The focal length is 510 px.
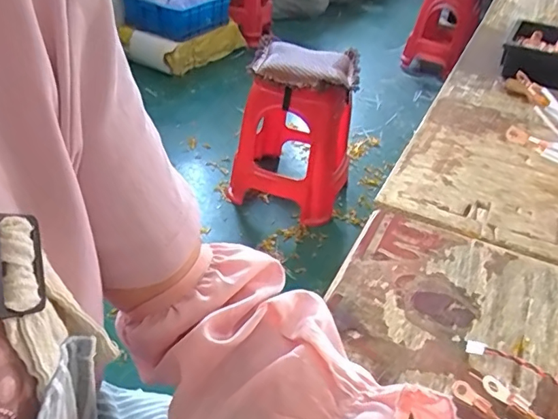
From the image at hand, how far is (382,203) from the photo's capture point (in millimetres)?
547

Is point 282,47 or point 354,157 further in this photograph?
point 354,157

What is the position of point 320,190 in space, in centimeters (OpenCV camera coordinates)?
(15.0, -7.0, 183.0)

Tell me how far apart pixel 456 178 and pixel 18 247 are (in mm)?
523

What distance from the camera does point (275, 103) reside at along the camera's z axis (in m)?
1.665

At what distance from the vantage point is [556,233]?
1.744 ft

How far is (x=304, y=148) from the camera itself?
2.254m

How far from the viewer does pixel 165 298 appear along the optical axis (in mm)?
306

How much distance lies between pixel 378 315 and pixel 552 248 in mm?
223

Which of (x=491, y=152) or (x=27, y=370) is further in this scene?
(x=491, y=152)

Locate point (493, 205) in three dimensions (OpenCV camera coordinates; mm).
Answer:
(237, -4, 564)

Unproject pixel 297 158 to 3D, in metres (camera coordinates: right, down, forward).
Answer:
(0.082, -0.225, 2.234)

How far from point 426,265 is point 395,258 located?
2.9 centimetres

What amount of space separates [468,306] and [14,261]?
0.360 m

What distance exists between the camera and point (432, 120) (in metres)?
0.751

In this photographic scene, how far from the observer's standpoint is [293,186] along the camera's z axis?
177.0cm

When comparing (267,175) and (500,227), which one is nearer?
(500,227)

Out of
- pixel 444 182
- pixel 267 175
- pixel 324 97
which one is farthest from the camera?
pixel 267 175

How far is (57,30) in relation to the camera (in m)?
0.202

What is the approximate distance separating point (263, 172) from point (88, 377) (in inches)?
61.43

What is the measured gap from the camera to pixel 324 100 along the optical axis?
157.3cm

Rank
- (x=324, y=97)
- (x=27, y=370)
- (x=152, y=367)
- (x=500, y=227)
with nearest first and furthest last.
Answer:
(x=27, y=370)
(x=152, y=367)
(x=500, y=227)
(x=324, y=97)

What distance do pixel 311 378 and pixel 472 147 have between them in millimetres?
522
